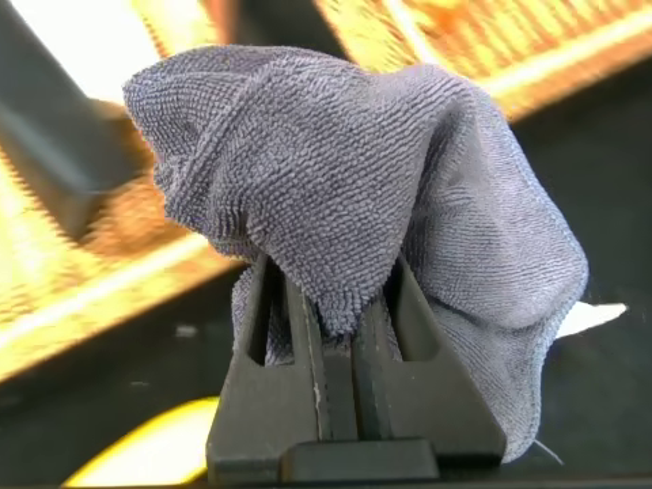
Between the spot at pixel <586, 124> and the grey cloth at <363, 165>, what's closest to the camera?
That's the grey cloth at <363, 165>.

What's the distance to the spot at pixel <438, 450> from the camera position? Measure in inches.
2.6 in or so.

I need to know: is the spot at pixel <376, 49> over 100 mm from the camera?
yes

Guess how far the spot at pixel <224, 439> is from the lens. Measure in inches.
It's about 2.6 in away.

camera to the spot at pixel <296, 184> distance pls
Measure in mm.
It's 84 mm away.

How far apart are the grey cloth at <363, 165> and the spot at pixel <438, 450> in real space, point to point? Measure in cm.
5.0 cm

